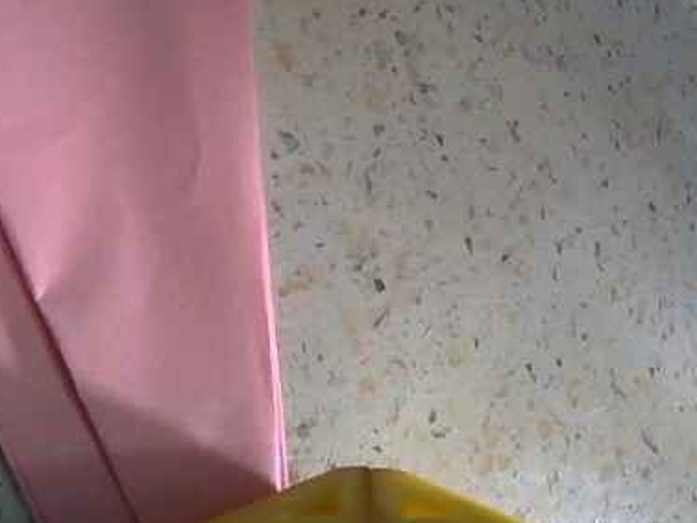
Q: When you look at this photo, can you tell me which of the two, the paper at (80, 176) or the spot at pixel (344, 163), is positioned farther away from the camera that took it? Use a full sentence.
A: Looking at the paper at (80, 176) and the spot at pixel (344, 163), the one further back is the spot at pixel (344, 163).
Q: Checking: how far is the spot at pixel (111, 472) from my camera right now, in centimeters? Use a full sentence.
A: The distance from the camera to the spot at pixel (111, 472) is 8.2 centimeters.
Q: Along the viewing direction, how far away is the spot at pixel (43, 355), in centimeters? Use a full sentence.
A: The spot at pixel (43, 355) lies at roughly 7.9 centimeters from the camera.
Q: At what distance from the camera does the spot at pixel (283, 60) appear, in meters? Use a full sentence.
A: Along the camera's viewing axis, the spot at pixel (283, 60) is 0.108 meters out.
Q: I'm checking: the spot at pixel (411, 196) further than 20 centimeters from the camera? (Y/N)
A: N.
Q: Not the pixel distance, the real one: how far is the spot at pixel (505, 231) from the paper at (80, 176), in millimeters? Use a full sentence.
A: Taking depth into account, the spot at pixel (505, 231) and the paper at (80, 176) are 77 millimeters apart.
